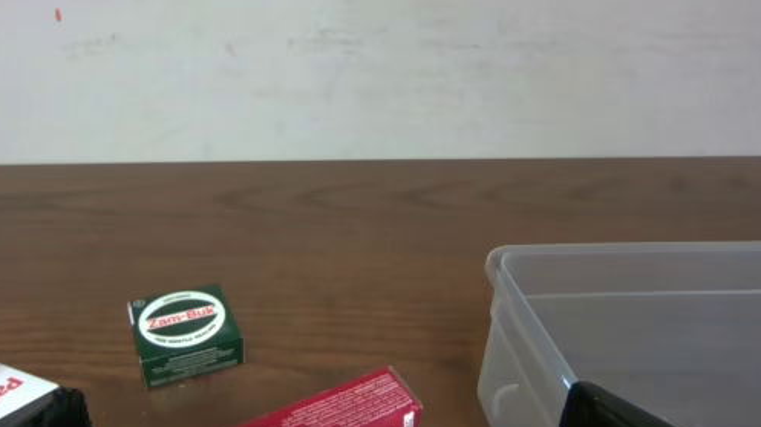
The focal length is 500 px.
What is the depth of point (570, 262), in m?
0.271
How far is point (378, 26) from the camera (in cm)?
54.7
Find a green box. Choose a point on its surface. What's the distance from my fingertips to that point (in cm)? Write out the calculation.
Where the fingertips would meet: pixel (310, 411), depth: about 9.5 cm
Green box: pixel (182, 320), depth: about 32.4 cm
Ahead = object depth - fingertip depth = 32.4 - 9.5 = 22.9 cm
Right of the fingertips: about -8.5 cm
Down from the fingertips: about 2.2 cm
Straight-line distance = sqrt(ahead^2 + right^2 + down^2) = sqrt(22.9^2 + (-8.5)^2 + 2.2^2) = 24.5 cm
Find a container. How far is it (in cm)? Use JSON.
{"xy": [663, 320], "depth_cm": 30.1}
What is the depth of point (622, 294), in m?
0.285
